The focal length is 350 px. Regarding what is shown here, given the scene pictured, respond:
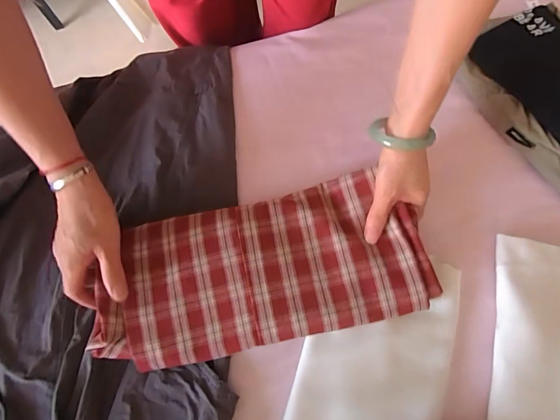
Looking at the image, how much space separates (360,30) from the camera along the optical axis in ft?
1.773

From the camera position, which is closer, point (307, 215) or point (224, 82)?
point (307, 215)

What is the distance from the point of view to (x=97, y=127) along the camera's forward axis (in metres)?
0.468

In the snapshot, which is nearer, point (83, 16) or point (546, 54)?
point (546, 54)

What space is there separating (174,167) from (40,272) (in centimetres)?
20.6

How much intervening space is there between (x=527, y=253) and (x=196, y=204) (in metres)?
0.396

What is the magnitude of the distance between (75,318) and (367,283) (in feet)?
1.109

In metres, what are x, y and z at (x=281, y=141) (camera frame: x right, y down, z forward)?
(0.003, -0.096, 0.489)

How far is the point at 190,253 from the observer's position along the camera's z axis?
0.395 m

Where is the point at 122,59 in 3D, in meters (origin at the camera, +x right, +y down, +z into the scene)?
(-0.482, -0.458, 1.066)

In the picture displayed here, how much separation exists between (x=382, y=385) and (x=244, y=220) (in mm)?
230

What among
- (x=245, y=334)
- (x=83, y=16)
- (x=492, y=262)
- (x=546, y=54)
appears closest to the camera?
(x=245, y=334)

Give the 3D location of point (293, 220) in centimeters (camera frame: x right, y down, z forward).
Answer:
(1.5, 1.3, 40.7)

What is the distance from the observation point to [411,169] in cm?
36.5

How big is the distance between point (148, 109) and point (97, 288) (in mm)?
243

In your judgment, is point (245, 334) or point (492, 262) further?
point (492, 262)

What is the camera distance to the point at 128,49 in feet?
3.502

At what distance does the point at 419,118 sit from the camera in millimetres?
331

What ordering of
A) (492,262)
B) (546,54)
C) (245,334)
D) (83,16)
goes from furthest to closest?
(83,16)
(546,54)
(492,262)
(245,334)

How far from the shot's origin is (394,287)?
0.379m

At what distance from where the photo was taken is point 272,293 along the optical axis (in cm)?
37.8

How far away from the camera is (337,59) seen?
1.723 feet

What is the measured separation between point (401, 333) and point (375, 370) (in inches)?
1.90
